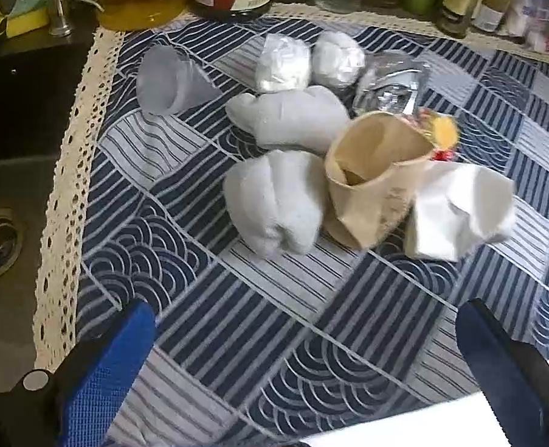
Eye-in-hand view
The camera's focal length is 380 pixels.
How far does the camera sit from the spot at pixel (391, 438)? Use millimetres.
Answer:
953 mm.
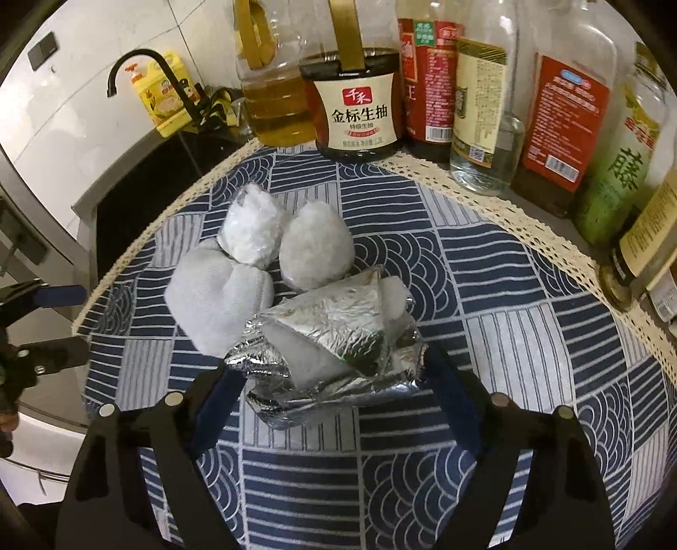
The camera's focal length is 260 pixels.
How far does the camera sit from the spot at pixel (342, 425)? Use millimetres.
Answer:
131 mm.
